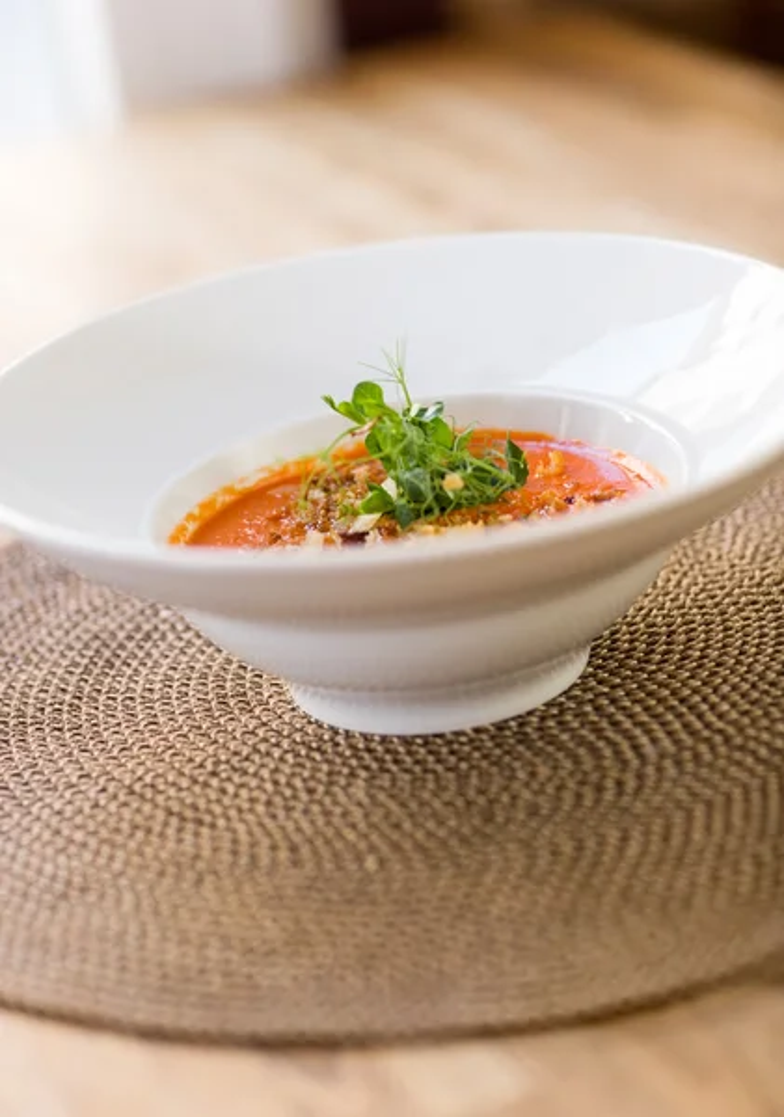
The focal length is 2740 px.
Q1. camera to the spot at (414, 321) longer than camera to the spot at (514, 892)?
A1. yes

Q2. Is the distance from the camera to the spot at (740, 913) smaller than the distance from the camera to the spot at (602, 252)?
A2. yes

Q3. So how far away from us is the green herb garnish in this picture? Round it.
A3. about 0.74m

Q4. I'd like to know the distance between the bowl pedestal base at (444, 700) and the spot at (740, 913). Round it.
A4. about 0.11m

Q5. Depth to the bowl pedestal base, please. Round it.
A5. about 0.72m

